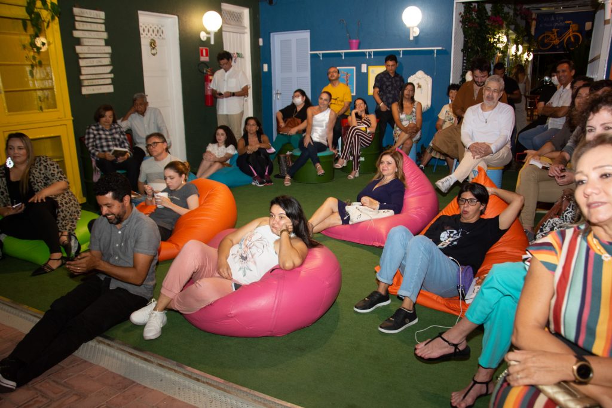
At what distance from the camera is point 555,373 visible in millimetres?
1542

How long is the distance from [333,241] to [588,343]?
3.16 m

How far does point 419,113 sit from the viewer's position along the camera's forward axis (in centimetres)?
746

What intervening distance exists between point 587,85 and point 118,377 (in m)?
4.47

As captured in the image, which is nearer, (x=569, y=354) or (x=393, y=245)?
(x=569, y=354)

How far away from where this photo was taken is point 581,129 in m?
3.15

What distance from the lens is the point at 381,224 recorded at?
4.38 metres

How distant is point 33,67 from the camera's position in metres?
5.64

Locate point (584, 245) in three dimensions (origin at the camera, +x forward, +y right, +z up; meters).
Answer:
(1.61, 0.93, -0.14)

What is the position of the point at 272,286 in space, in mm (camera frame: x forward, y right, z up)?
(2852, -200, -488)

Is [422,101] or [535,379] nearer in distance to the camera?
[535,379]

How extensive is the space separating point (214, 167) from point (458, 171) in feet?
11.2

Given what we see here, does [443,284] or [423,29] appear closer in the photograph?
[443,284]

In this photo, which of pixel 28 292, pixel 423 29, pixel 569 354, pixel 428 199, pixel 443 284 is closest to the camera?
pixel 569 354

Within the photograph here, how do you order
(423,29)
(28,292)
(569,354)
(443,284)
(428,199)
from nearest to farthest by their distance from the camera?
(569,354) → (443,284) → (28,292) → (428,199) → (423,29)

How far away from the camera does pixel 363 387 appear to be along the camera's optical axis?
8.23ft

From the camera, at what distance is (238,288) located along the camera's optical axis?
293 centimetres

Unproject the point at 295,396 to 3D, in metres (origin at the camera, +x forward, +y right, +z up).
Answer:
(2.44, -0.05, -0.98)

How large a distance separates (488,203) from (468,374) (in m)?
1.76

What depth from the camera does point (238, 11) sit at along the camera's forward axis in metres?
9.05

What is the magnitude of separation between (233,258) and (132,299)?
2.19 ft

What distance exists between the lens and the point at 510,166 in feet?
24.3

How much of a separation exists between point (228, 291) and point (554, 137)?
11.8 ft
